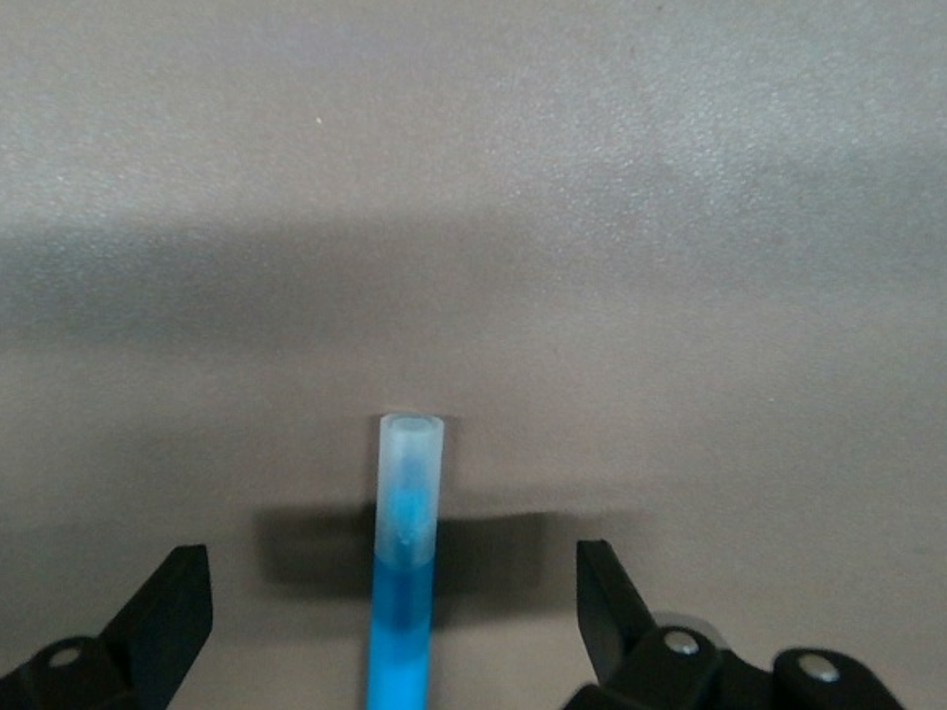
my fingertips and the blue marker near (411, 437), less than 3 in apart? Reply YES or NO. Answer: YES
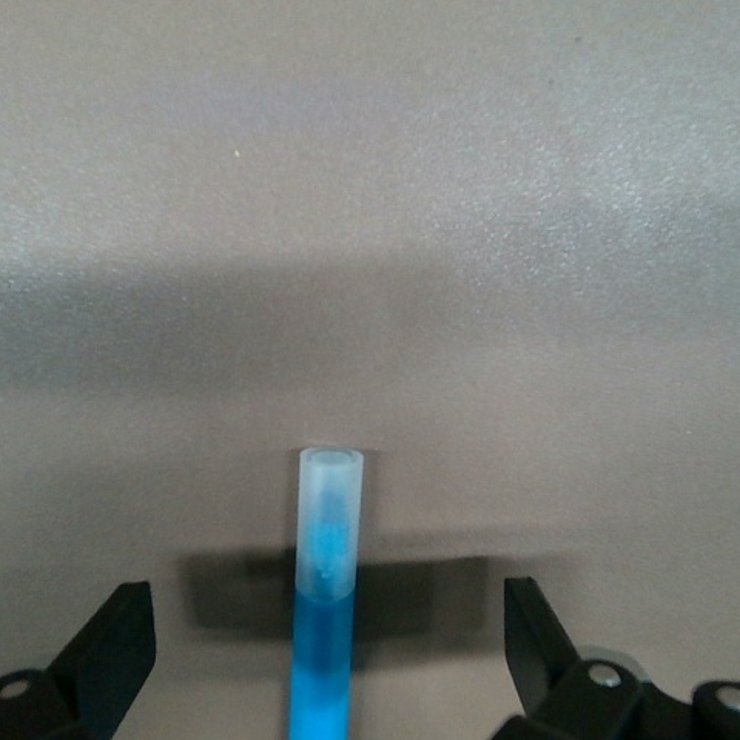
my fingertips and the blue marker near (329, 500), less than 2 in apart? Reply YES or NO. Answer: YES
